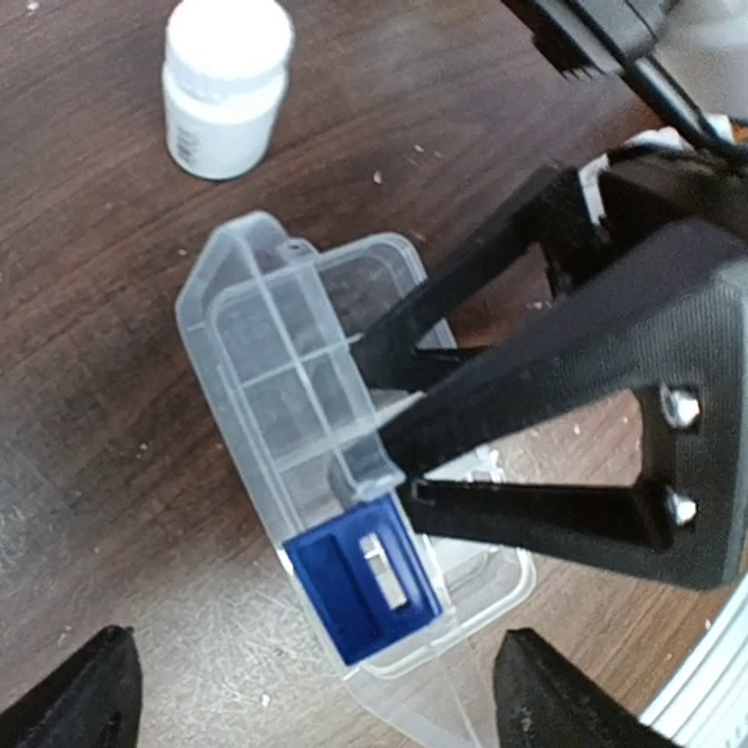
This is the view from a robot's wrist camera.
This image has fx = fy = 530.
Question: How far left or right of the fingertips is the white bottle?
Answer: 2.2 centimetres to the left

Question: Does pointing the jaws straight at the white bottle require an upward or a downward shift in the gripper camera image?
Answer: up

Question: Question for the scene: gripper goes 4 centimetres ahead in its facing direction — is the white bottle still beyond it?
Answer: yes

